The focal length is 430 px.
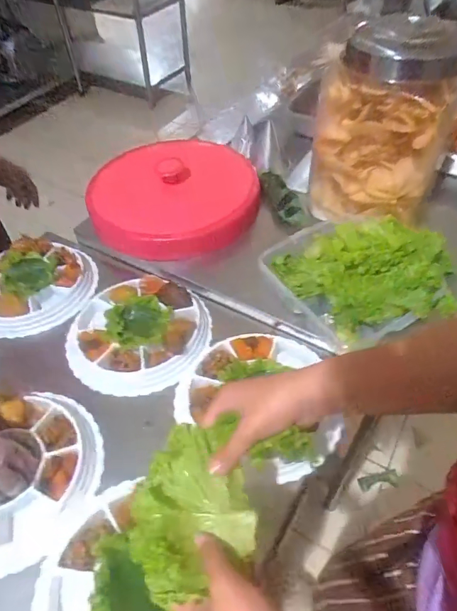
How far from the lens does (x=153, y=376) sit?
2.061 ft

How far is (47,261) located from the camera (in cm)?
79.5

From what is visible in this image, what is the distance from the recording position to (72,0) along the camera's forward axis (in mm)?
2275

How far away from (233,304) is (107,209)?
11.47 inches

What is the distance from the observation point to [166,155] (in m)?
0.898

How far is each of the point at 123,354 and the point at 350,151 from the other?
492mm

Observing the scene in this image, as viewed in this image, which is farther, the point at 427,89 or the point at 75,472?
the point at 427,89

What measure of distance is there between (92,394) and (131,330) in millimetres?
113

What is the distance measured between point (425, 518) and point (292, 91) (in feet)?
3.193

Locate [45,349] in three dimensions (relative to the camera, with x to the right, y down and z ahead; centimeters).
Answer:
(-30.2, 7.2, 70.7)

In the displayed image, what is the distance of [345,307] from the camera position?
0.635m

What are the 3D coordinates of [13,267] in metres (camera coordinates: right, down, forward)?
(-0.386, -0.068, 0.770)

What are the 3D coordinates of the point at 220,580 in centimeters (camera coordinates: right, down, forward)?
(-0.6, 19.5, 30.3)

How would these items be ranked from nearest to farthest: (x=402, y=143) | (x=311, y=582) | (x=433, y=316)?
(x=433, y=316) → (x=402, y=143) → (x=311, y=582)

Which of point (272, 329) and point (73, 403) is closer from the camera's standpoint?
point (73, 403)

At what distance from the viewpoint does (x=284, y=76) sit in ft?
3.698

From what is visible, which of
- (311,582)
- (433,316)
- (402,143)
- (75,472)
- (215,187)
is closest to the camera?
(75,472)

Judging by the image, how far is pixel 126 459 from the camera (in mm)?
569

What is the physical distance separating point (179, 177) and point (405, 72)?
42.3 cm

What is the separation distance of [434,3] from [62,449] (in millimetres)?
1762

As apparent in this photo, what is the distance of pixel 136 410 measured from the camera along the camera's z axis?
614 millimetres

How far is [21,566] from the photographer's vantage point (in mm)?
490

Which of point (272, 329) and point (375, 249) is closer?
point (375, 249)
